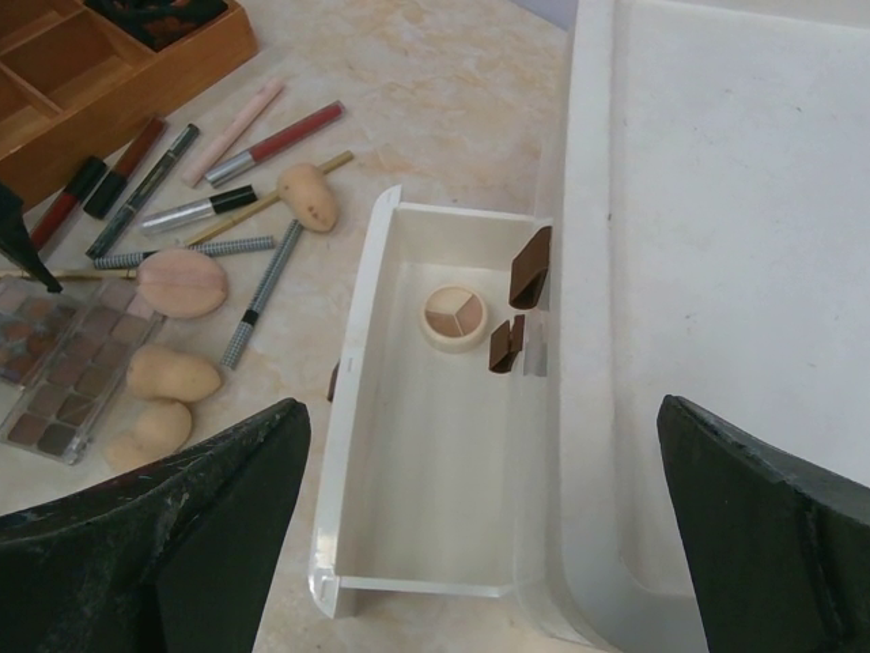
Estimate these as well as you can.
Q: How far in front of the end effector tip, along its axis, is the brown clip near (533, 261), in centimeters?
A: The axial distance from the jaws to the brown clip near (533, 261) is 9.1 centimeters.
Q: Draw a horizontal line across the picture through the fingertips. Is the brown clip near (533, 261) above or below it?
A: The brown clip near (533, 261) appears above the fingertips in the picture.
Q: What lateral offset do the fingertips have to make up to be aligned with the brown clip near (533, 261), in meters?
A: To line the gripper up with the brown clip near (533, 261), it needs to move 0.018 meters right.
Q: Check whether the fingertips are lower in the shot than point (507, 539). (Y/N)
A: N.
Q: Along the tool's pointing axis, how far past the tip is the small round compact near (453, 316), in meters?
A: Measured along the approach axis, the fingertips are short of the small round compact near (453, 316) by 0.202 meters.
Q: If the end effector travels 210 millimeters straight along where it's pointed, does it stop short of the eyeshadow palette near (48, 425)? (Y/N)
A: N
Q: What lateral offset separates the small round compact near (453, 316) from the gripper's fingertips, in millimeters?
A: The arm's lateral step to align the jaws with the small round compact near (453, 316) is 29 millimeters left.
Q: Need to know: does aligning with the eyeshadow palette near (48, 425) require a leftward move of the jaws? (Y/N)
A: Y
